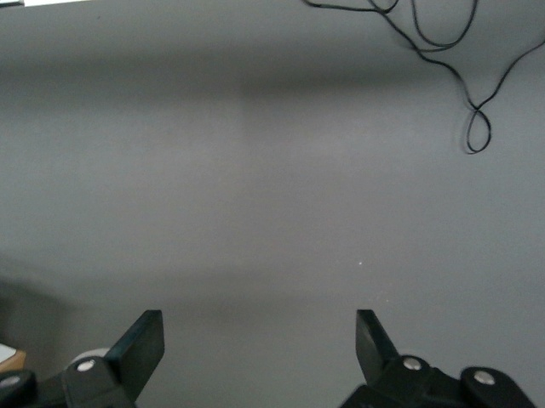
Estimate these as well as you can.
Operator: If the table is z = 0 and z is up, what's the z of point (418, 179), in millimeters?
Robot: 0
